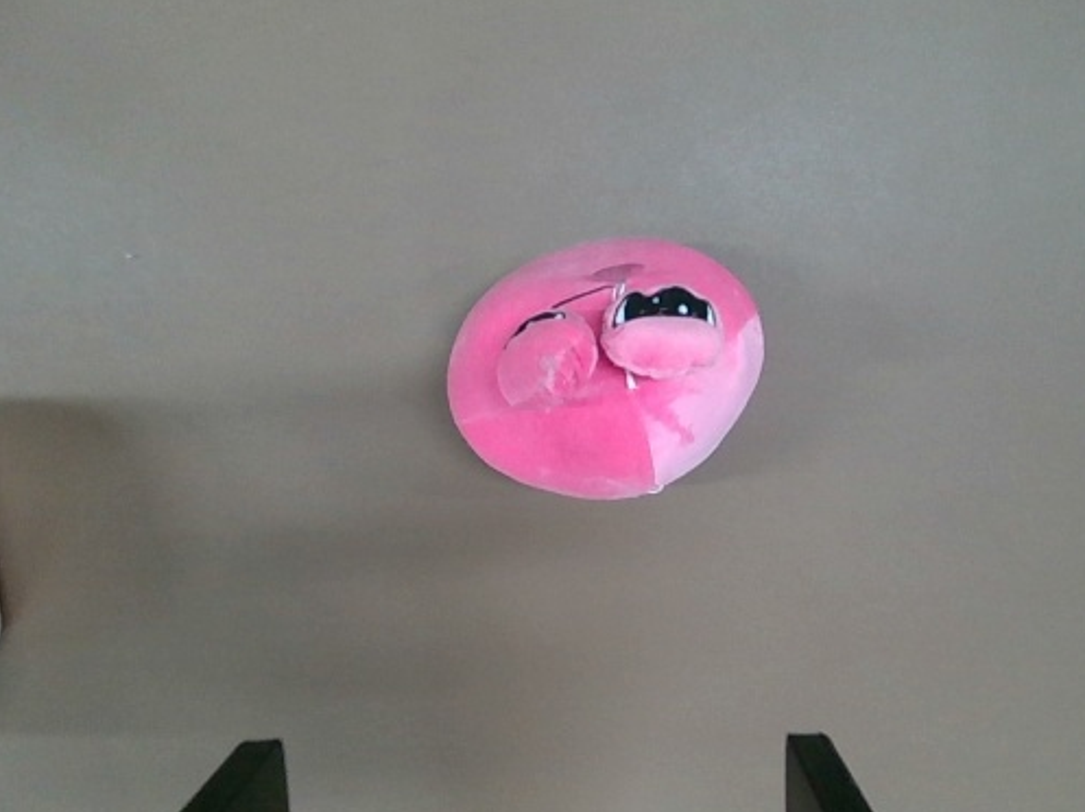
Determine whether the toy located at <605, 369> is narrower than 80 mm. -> no
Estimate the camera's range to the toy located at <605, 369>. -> 41.5 cm
